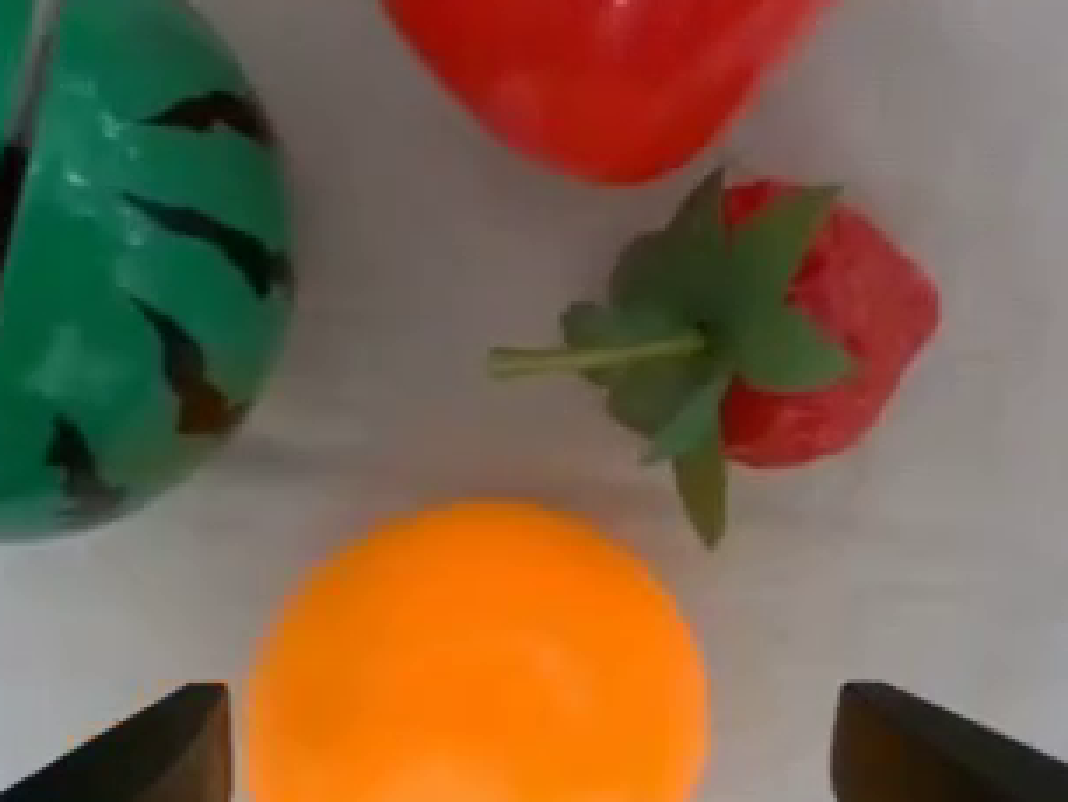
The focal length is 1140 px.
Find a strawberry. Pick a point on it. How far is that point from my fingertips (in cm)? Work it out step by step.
Where the fingertips would meet: pixel (553, 728), depth ≈ 10.9 cm
Strawberry: pixel (751, 337), depth ≈ 11.7 cm
Forward = object depth - fingertip depth = 11.7 - 10.9 = 0.8 cm
Right of the fingertips ≈ 2.1 cm
Down from the fingertips ≈ -3.9 cm
Total distance = √(forward² + right² + down²) = √(0.8² + 2.1² + (-3.9)²) = 4.5 cm
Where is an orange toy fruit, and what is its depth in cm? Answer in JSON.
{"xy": [477, 684], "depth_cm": 11.8}
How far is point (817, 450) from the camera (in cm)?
12.5
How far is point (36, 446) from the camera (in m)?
0.099
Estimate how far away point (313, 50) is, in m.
0.138
